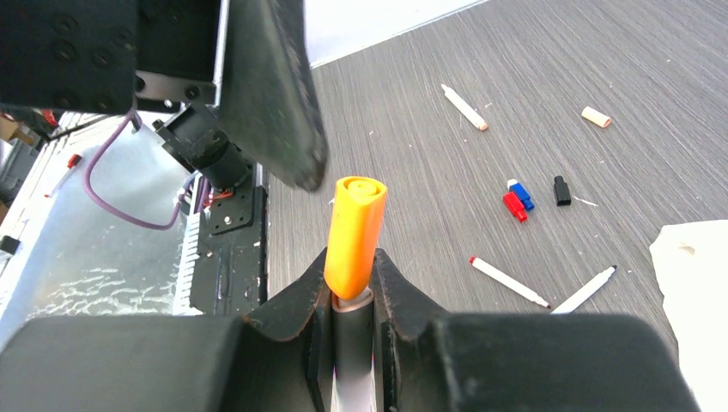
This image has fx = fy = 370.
the surface at (40, 39)/the surface at (658, 96) farther from lens = surface at (658, 96)
depth at the surface at (444, 303) (millimetres) = 377
closer one (the surface at (531, 276), the surface at (541, 40)) = surface at (531, 276)
